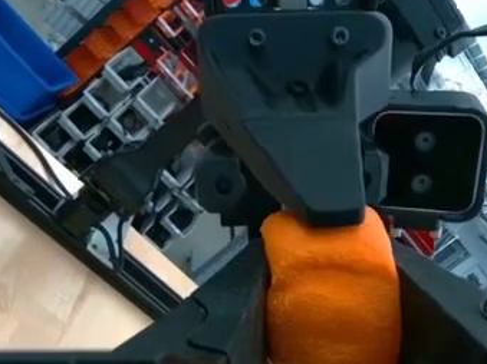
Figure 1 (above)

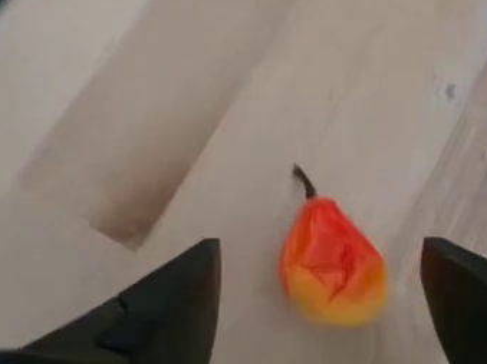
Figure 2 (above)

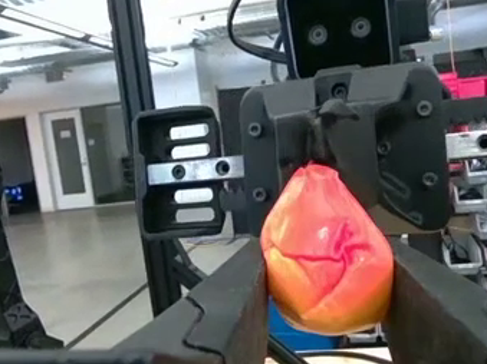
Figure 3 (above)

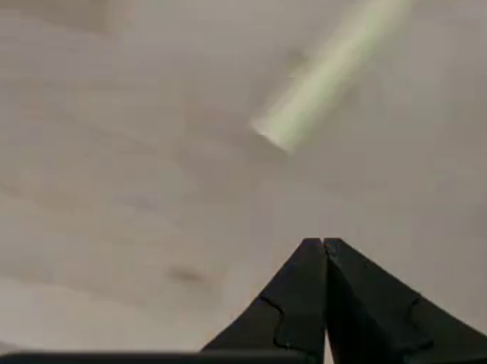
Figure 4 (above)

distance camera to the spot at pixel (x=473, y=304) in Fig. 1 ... 69 millimeters
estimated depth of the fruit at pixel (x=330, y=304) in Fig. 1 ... 83 millimeters
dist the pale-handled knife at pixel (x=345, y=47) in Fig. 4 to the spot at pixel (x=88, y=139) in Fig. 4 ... 140 millimeters
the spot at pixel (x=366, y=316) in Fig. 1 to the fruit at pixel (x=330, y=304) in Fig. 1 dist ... 7 millimeters
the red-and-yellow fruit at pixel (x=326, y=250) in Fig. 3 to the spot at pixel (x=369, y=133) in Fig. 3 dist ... 62 millimeters
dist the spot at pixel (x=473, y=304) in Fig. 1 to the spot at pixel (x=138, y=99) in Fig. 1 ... 2300 millimeters
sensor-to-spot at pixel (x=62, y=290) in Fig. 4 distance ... 279 millimeters
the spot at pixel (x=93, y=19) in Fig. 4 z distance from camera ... 233 millimeters
